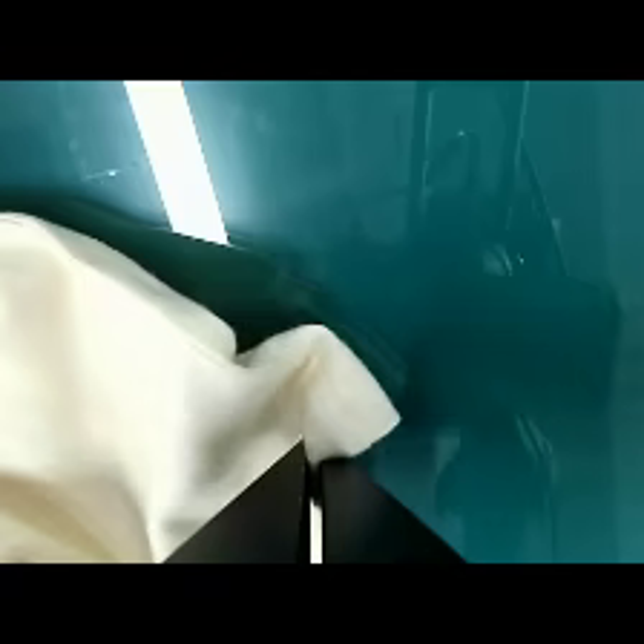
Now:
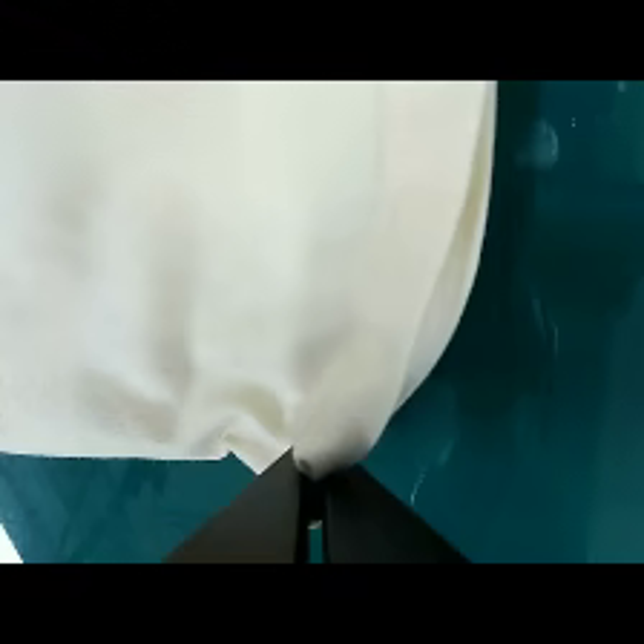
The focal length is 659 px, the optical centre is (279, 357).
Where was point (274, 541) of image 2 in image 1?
on the gripper
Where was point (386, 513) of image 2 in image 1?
on the gripper
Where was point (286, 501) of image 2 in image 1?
on the gripper
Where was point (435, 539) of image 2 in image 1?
on the gripper
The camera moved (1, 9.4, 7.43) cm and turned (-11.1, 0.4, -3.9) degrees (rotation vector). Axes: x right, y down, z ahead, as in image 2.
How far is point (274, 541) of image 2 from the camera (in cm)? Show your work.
Match in image 1: it moves with the camera, so can't triangulate
Estimated depth ≈ 11.2 cm
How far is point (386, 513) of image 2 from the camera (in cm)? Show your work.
Match in image 1: it moves with the camera, so can't triangulate
Estimated depth ≈ 12.1 cm
